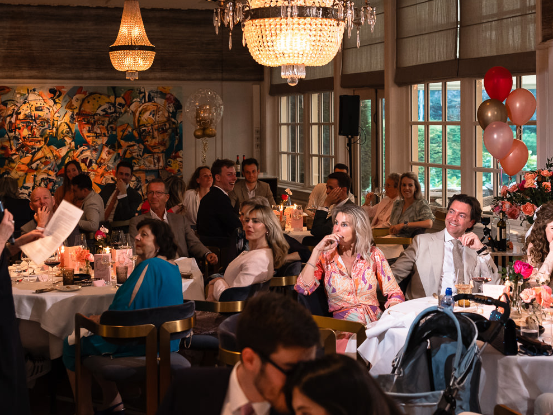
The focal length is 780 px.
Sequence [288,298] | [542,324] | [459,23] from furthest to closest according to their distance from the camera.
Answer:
[459,23] > [542,324] > [288,298]

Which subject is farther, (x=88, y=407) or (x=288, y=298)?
(x=88, y=407)

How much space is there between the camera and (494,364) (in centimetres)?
362

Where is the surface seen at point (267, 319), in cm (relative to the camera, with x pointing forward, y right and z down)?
(209, -2, 30)

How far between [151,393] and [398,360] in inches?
60.9

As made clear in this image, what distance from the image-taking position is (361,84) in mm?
10455

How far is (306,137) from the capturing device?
12402 millimetres

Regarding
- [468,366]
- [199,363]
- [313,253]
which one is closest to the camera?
[468,366]

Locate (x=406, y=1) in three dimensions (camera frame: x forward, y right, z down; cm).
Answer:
(947, 160, -254)

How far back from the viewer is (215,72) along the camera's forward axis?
45.9 ft

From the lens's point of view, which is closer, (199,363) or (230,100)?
(199,363)

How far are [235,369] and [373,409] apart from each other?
528 millimetres

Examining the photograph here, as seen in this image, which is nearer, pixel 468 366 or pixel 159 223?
pixel 468 366

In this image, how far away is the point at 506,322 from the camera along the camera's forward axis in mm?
3541

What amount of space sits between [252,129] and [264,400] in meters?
12.3

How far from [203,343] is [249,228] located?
810 mm

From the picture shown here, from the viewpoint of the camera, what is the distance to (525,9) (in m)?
7.33

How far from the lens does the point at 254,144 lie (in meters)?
14.3

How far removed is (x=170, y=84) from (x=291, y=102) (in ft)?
7.09

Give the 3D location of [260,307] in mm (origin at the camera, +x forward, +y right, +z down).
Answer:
(2148, -42, 273)

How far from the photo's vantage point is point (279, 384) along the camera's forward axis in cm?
209

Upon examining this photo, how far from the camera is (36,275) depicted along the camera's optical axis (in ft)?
18.2

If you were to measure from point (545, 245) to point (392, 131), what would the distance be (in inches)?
198
